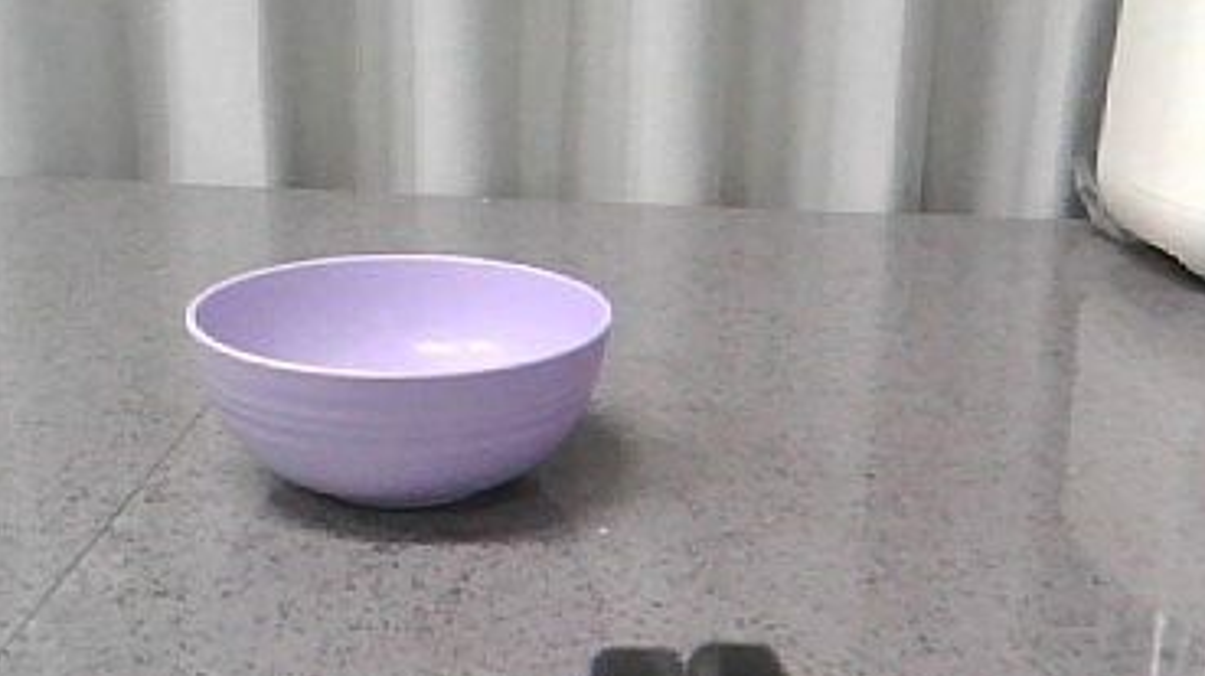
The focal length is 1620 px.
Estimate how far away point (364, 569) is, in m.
0.473
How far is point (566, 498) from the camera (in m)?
0.530
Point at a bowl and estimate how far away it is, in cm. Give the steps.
Position in the image: (400, 380)
Edges: (207, 380), (595, 380)
Span in the image = 595 - 207 = 388 px
Physical span ≈ 11.6 cm
Depth = focal length * physical span / span in the image = 1620 * 11.6 / 388 = 48.4 cm
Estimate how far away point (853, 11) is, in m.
0.951
